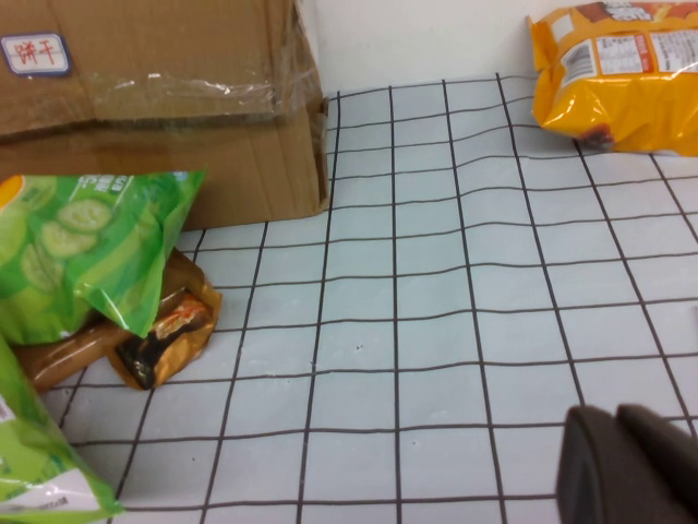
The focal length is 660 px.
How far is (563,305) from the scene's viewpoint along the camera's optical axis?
1.322 ft

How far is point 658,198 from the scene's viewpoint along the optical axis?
1.539 ft

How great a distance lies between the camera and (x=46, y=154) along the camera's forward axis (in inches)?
17.50

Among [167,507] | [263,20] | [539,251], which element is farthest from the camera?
[539,251]

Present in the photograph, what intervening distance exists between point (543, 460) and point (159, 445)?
201 mm

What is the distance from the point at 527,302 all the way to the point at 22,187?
0.305 meters

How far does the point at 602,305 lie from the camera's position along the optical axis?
1.310 feet

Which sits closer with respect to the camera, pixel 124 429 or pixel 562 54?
pixel 124 429

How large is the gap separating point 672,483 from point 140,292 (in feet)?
1.019

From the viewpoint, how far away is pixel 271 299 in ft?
1.433

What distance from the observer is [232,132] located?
43.5 centimetres

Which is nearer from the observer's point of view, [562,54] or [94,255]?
[94,255]

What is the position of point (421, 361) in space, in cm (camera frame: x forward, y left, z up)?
(38.2, -4.3, -4.9)

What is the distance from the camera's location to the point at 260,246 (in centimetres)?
48.0

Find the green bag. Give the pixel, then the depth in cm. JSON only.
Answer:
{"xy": [87, 247], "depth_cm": 35.9}

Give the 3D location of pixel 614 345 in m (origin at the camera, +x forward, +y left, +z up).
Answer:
(0.376, -0.151, -0.039)

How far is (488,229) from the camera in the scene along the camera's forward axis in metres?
0.465

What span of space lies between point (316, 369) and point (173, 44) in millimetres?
207
